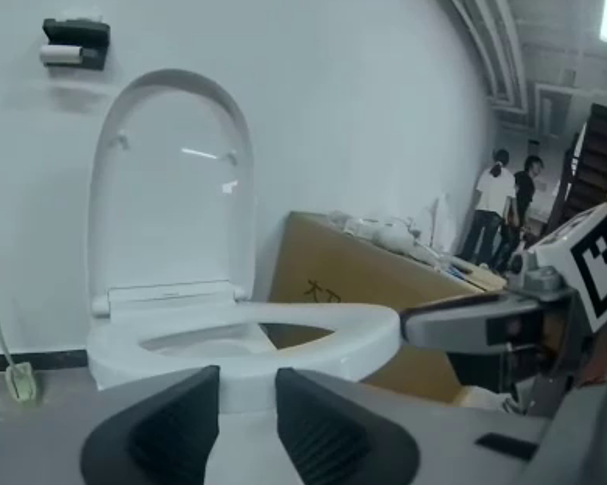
Is the distance from the camera to the point at [324, 56] smaller than the distance from the camera to the point at [199, 246]?
A) Yes
B) No
B) No
Is the distance from the camera to the point at [343, 109] smaller than the distance from the camera to the point at [31, 265]?
A) No
B) Yes
A) No
Is the distance from the camera to the point at [315, 132] smaller than the distance from the camera to the point at [148, 111]?
A) No
B) Yes
A) No
What's the z-distance of the point at [66, 75] from the camera?
A) 33.6 cm
B) 10.9 cm
C) 19.1 cm
A) 33.6 cm
In three-dimensional space, how far apart are the point at [199, 246] and the point at [148, 111]?
A) 32.4 cm
B) 124.8 cm
C) 63.6 cm
D) 16.5 cm
A) 32.4 cm
